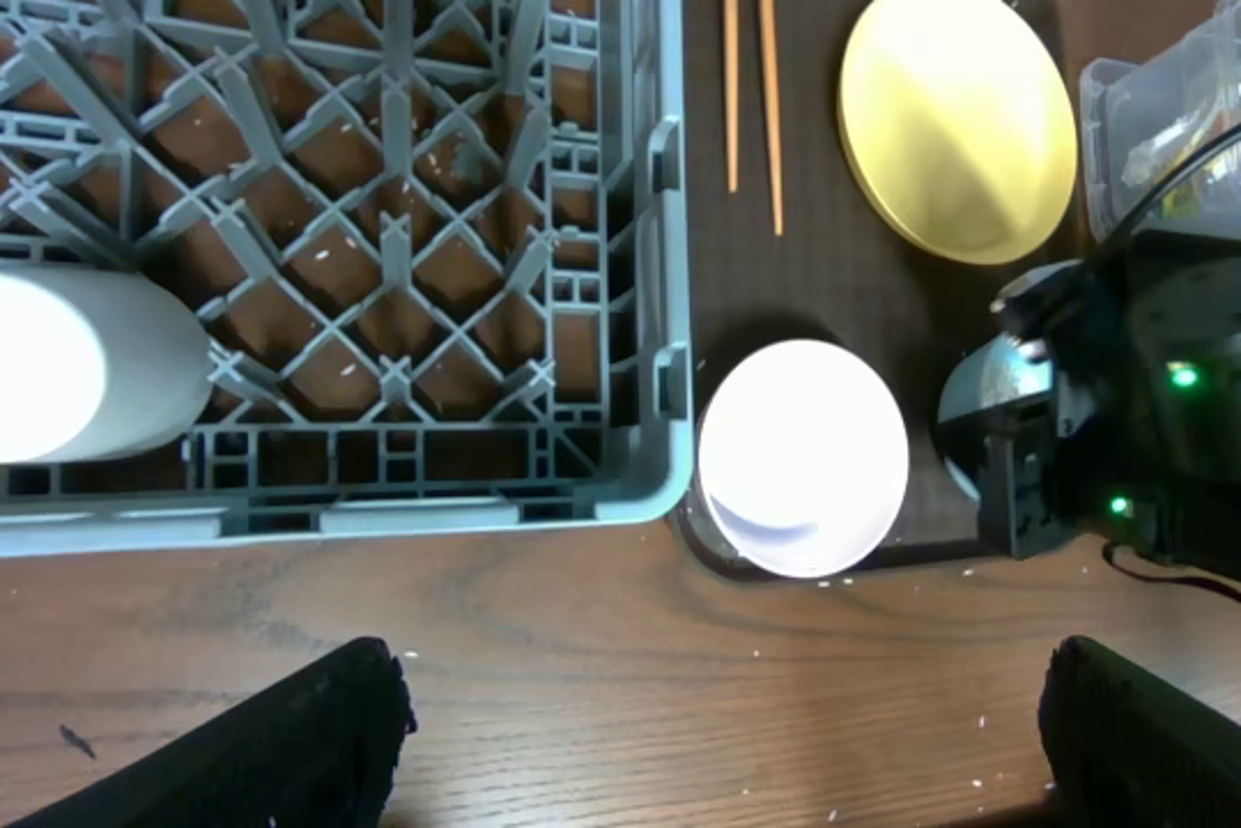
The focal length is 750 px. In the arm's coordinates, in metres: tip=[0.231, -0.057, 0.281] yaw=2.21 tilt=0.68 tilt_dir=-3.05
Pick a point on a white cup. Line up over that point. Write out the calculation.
White cup: at (93, 387)
Going straight down, the gripper lands at: (477, 541)
Gap right in the picture ≈ -0.127 m
Gap up in the picture ≈ 0.054 m
Picture right, in the arm's axes = (cos(yaw), sin(yaw)) = (cos(2.21), sin(2.21)) = (-0.597, 0.803)
Picture up, in the arm's axes = (-sin(yaw), cos(yaw)) = (-0.803, -0.597)
Move = gap right * picture right + gap up * picture up = -0.127 * (-0.597, 0.803) + 0.054 * (-0.803, -0.597) = (0.032, -0.134) m
Target = tip + move = (0.231, -0.057) + (0.032, -0.134) = (0.263, -0.191) m
Distance to move = sqrt(0.032^2 + (-0.134)^2) = 0.138 m
Lined up already (within 0.02 m)? 0.138 >= 0.02, so no
